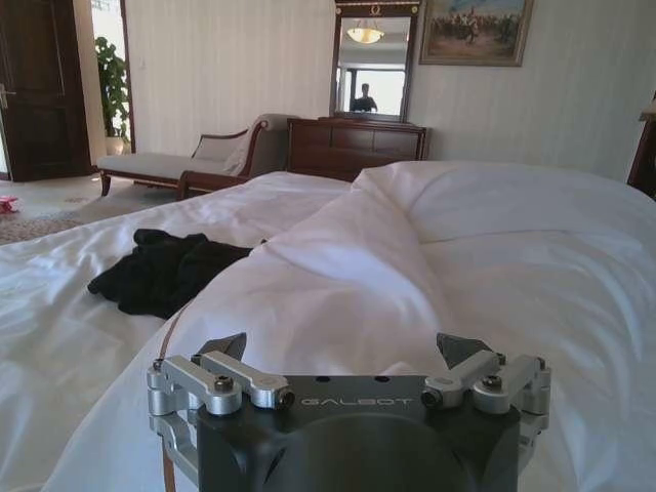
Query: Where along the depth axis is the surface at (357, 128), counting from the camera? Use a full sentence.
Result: The estimated depth of the surface at (357, 128) from the camera is 10.6 feet.
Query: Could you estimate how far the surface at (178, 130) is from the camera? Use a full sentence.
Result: From the viewpoint of this photo, the surface at (178, 130) is 14.3 feet away.
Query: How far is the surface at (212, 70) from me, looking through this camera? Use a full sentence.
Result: The z-distance from the camera to the surface at (212, 70) is 13.2 feet.
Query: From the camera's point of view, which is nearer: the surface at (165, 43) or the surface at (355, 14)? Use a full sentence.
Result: In the depth comparison of the surface at (165, 43) and the surface at (355, 14), the closer one is the surface at (355, 14).
